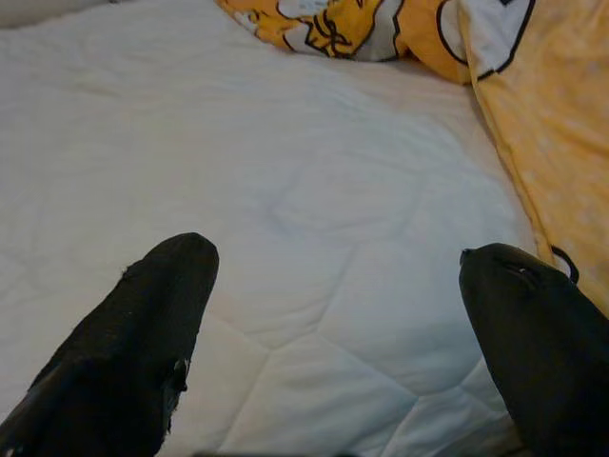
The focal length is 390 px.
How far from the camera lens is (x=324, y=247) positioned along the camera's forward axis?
33.4cm

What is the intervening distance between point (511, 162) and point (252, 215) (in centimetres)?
24.7

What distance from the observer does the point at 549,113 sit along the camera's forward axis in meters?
0.388

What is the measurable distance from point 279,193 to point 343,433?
219 mm

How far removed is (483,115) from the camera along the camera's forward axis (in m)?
0.440

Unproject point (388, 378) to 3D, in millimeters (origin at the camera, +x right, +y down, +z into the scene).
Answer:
(59, 107, 284)

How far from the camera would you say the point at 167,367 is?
7.1cm

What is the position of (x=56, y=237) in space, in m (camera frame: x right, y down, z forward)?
(-0.246, 0.006, 0.382)

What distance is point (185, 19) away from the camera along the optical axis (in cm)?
85.2

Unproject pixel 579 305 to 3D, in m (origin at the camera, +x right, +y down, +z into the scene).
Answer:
(0.048, 0.013, 0.068)

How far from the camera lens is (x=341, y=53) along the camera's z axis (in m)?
0.588

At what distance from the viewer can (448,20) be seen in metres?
0.451

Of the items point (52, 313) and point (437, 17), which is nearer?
point (52, 313)

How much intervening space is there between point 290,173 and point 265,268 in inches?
4.91

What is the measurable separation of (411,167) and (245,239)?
18.0 centimetres

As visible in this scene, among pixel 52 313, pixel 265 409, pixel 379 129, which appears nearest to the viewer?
pixel 265 409

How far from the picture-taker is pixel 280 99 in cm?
52.8

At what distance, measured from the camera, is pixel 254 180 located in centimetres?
40.8

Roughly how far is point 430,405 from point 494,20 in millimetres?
388

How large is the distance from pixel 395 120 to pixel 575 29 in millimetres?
192

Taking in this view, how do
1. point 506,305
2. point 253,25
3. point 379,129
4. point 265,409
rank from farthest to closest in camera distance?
point 253,25, point 379,129, point 265,409, point 506,305

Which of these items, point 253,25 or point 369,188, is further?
point 253,25

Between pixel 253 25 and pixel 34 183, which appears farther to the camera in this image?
pixel 253 25
